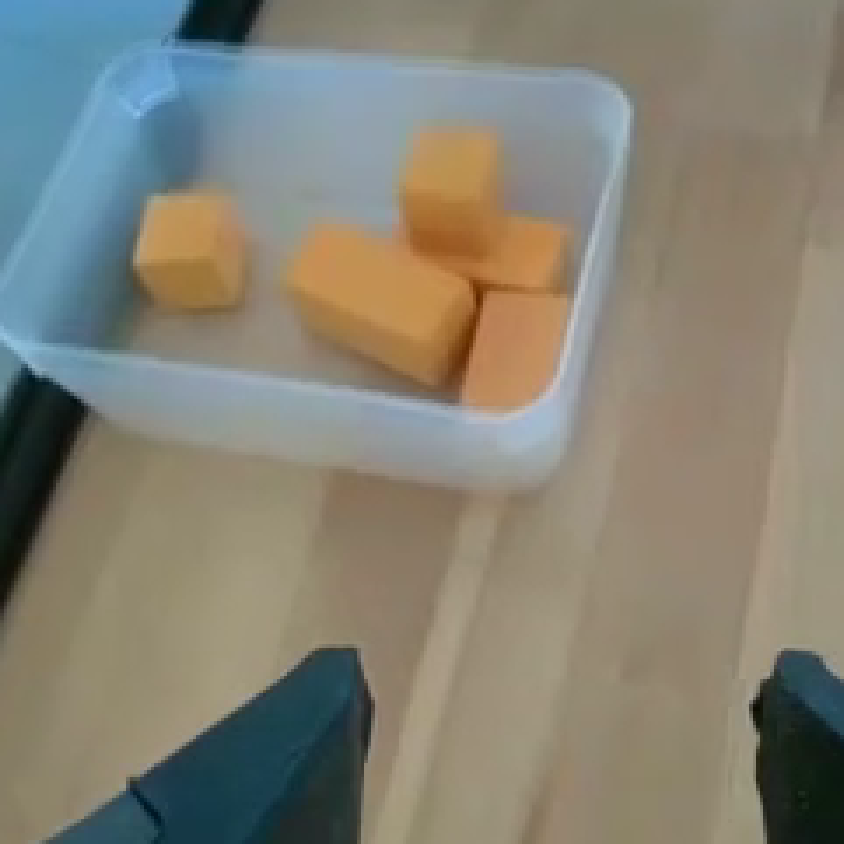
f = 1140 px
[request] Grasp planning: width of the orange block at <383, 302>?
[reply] About 3.8 centimetres
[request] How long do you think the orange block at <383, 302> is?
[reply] About 6.8 centimetres
